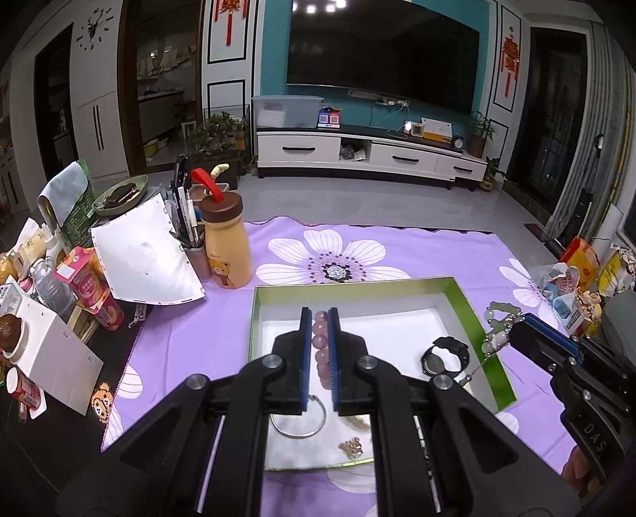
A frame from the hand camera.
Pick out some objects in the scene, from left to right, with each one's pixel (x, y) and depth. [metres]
1. green bowl: [140, 181], 0.391 m
2. pen holder: [197, 257], 0.343 m
3. brown bottle: [228, 250], 0.329 m
4. clear plastic storage bin: [280, 111], 1.491 m
5. gold hair claw clip: [353, 448], 0.194 m
6. white and green tray: [398, 321], 0.337 m
7. black wristwatch: [432, 364], 0.274 m

